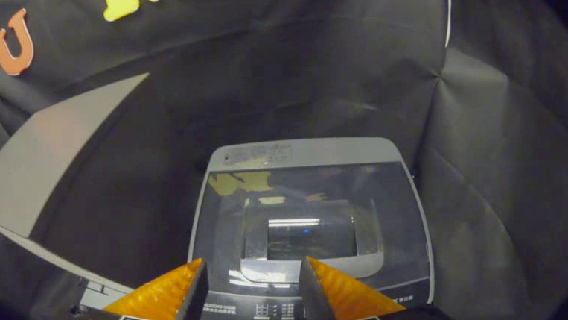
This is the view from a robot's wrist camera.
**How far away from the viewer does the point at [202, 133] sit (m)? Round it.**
roughly 0.85 meters

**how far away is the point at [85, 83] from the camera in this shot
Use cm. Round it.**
roughly 56 centimeters

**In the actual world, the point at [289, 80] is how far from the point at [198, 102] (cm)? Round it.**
roughly 31 centimeters

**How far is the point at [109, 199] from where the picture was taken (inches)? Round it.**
roughly 9 inches

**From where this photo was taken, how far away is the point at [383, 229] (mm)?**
roughly 359 millimeters

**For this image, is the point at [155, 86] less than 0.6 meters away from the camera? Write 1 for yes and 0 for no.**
1

